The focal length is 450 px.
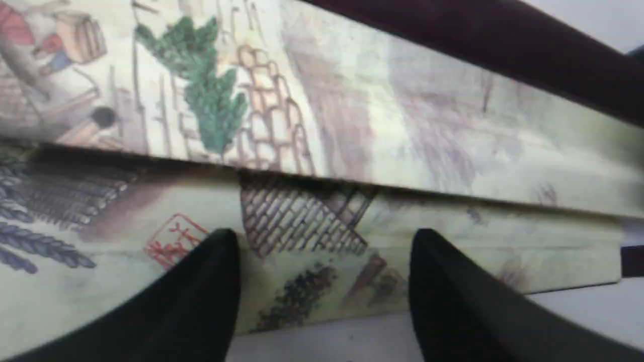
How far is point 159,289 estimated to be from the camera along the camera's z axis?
0.086 m

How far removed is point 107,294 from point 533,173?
13.0 cm

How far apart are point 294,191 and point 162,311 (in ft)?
0.194

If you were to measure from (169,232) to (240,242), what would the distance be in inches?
0.76

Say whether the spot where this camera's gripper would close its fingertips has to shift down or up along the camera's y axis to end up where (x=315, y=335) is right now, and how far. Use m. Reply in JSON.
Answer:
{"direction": "down", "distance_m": 0.023}

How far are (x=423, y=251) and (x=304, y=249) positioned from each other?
0.039 meters

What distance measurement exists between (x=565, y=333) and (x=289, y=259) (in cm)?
7.6

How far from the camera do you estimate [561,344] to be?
6.5 centimetres

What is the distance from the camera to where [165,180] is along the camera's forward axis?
118 millimetres

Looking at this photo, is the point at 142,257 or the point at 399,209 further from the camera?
the point at 399,209

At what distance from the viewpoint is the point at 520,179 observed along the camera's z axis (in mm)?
147

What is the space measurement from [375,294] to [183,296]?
0.071m

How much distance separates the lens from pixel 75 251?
0.108 m

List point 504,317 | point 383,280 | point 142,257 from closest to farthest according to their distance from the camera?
point 504,317
point 142,257
point 383,280

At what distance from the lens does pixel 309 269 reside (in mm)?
132

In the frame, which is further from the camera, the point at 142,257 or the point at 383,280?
the point at 383,280

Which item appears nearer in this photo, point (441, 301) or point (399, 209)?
point (441, 301)

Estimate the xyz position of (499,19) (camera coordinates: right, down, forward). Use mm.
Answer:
(61, -45, 152)

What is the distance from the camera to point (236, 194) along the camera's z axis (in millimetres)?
125

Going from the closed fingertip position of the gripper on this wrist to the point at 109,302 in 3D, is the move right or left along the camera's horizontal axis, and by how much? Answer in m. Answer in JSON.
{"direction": "left", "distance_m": 0.051}

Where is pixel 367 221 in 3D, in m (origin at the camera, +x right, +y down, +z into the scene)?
(0.015, 0.020, 0.138)

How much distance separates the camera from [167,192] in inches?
4.64

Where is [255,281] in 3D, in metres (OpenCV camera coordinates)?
(-0.017, 0.036, 0.127)

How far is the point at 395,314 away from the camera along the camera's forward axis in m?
0.139

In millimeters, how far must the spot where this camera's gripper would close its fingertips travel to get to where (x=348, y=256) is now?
16

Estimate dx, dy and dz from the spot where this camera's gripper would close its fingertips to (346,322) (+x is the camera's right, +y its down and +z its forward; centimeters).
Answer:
(0.7, 2.1, 1.4)

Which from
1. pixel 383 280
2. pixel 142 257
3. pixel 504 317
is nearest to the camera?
pixel 504 317
